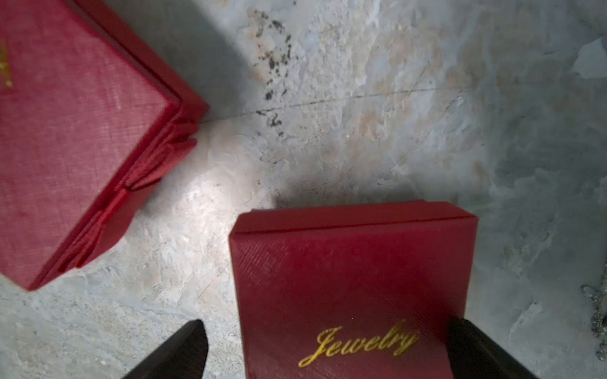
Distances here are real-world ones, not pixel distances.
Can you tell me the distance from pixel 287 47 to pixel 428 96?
0.061m

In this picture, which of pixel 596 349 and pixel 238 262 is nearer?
pixel 238 262

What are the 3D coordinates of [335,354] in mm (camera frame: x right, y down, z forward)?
(12, 57, 91)

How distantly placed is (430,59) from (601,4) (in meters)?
0.070

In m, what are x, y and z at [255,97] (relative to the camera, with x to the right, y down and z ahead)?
(-0.019, -0.035, 0.106)

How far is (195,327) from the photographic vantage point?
8.9 cm

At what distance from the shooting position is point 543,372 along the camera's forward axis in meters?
0.135

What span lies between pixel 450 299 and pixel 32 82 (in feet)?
0.473

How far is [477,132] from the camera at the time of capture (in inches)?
4.13

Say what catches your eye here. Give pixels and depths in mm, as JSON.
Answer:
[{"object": "small red box", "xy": [348, 299], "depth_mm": 87}, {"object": "larger red box", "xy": [46, 125], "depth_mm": 77}]

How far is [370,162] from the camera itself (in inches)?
4.34

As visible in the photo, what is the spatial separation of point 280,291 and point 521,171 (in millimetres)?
117

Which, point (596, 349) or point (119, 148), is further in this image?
point (596, 349)

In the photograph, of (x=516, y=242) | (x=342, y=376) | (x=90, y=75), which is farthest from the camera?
(x=516, y=242)

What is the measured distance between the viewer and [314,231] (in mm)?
82

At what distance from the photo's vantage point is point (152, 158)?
0.081 meters

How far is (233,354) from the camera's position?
13.8 centimetres

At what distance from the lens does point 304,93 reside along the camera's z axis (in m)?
0.105
